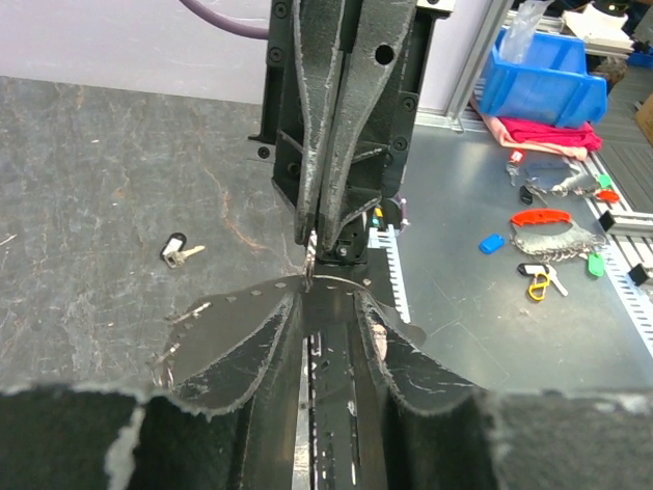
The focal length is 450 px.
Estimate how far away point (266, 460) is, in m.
0.073
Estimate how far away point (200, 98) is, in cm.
80.7
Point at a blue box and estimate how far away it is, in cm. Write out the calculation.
Location: (542, 90)
Edges: (484, 69), (606, 88)
Size in the image = sqrt((606 - 484)**2 + (88 - 69)**2) = 123 px
Real size ~ 22.3 cm
Depth = focal length * real size / size in the image = 450 * 22.3 / 123 = 81.6 cm
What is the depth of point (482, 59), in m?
0.812
